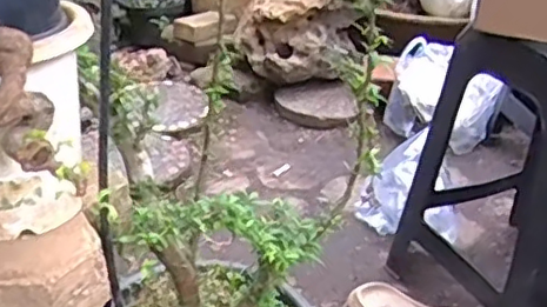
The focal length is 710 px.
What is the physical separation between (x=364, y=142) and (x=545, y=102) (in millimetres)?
288

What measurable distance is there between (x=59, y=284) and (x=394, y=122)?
1.267 meters

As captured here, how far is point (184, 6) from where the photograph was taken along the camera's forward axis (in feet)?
6.820

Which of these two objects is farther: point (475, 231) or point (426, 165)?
point (475, 231)

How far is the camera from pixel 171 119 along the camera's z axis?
166.5 cm

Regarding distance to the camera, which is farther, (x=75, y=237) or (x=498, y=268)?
(x=498, y=268)

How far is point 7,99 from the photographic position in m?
0.417

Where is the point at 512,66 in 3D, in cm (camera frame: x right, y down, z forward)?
(30.6, -11.1, 91.4)

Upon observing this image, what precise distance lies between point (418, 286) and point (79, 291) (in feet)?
2.528

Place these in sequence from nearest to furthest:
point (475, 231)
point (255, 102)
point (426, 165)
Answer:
point (426, 165) → point (475, 231) → point (255, 102)

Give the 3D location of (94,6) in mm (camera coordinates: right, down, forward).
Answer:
(-507, -416, 2051)

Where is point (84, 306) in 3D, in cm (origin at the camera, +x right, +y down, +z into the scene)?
(-14.7, 11.9, 55.5)

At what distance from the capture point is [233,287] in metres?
0.966

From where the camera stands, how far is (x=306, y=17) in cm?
181.8

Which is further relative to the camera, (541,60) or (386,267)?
(386,267)

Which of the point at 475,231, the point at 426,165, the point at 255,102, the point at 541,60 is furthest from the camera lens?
the point at 255,102

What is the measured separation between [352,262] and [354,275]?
0.082 ft

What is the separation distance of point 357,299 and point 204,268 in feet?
0.839

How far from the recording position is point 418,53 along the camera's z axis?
70.67 inches

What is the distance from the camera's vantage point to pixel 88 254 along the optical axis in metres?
0.547

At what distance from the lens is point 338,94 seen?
1.743 meters

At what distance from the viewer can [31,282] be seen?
0.513 m

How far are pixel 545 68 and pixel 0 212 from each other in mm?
649
